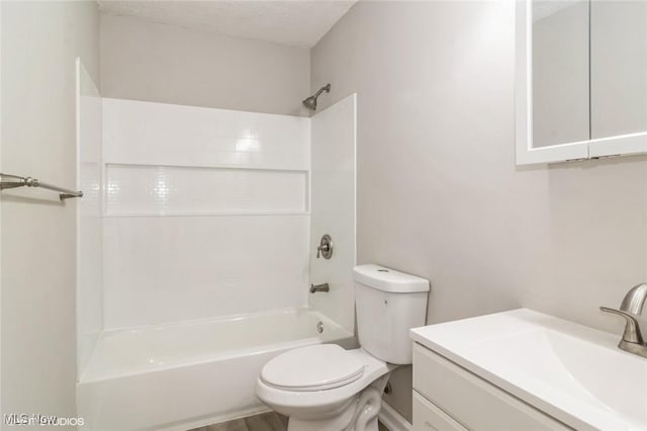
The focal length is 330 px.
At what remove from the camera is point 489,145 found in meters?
1.24

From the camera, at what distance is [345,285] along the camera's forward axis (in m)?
2.22

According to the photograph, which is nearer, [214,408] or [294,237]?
[214,408]

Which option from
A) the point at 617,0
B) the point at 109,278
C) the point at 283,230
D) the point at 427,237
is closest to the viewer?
the point at 617,0

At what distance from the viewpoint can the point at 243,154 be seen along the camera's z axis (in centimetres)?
255

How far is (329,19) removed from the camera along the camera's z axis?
232 centimetres

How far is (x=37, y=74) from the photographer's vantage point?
3.65 ft

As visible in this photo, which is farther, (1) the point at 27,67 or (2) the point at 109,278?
(2) the point at 109,278

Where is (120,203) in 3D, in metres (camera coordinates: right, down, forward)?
(-1.38, -0.08, 2.28)

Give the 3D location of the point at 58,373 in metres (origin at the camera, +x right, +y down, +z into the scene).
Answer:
(-1.03, 0.61, 1.30)

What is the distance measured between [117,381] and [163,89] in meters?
1.88

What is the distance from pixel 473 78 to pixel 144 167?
6.94 feet

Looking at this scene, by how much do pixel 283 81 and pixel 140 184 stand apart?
136 cm

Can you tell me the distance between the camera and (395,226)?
68.4 inches

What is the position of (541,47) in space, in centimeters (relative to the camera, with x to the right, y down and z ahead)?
(66, -51, 101)

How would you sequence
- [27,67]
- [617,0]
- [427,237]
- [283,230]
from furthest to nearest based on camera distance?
[283,230] → [427,237] → [27,67] → [617,0]

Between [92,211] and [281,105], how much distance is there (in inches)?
60.9

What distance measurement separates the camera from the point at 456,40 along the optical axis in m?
1.38

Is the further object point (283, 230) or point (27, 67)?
point (283, 230)

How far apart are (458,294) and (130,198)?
2.14m

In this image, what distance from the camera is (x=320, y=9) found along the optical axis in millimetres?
2182

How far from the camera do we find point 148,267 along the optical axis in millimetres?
2332

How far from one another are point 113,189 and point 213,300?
1.03 metres
